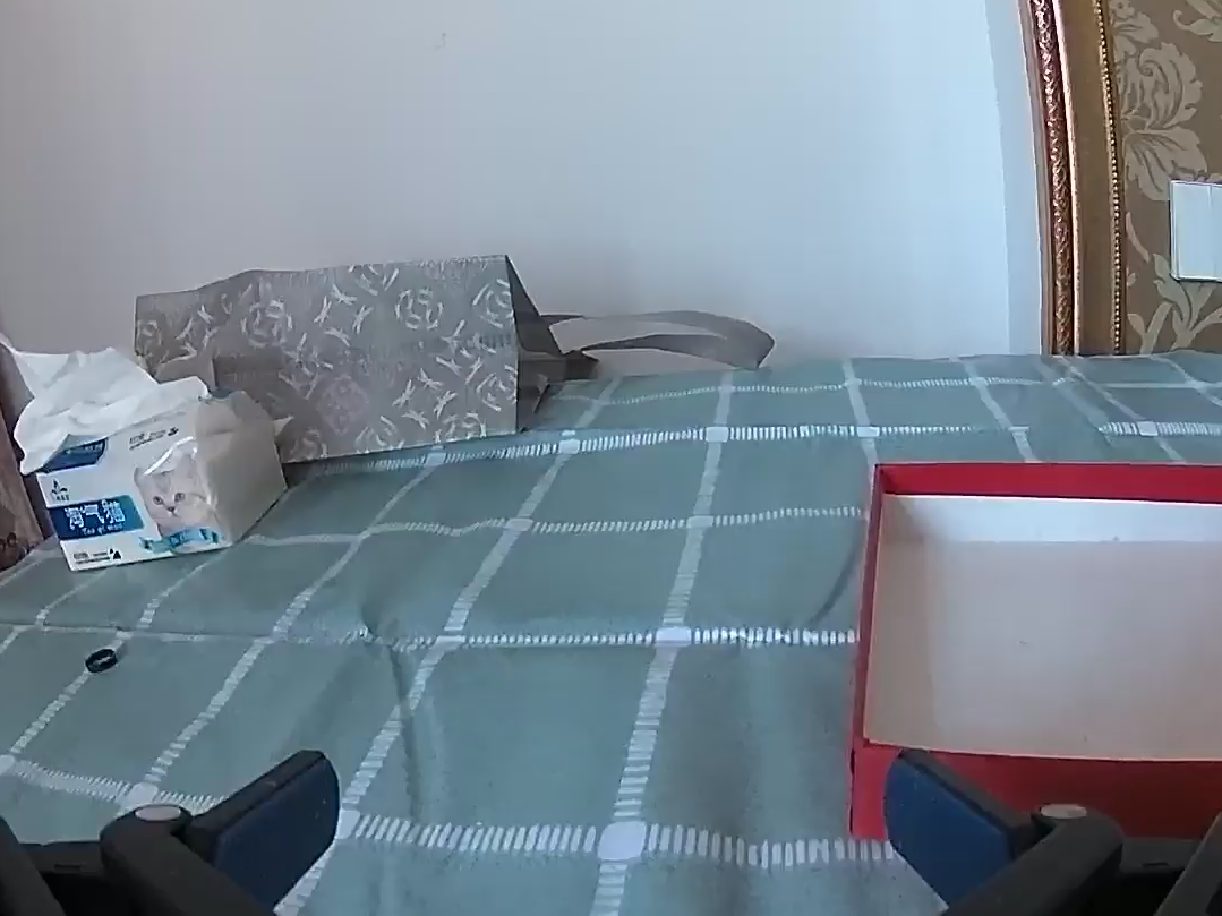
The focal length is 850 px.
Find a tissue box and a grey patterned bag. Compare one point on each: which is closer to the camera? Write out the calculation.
Tissue box: pixel (185, 479), depth ≈ 43.0 cm
Grey patterned bag: pixel (381, 356), depth ≈ 52.7 cm
Depths: 43.0 < 52.7
Closer: tissue box
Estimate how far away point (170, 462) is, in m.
0.42
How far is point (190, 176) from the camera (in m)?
0.79
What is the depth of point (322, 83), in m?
0.73
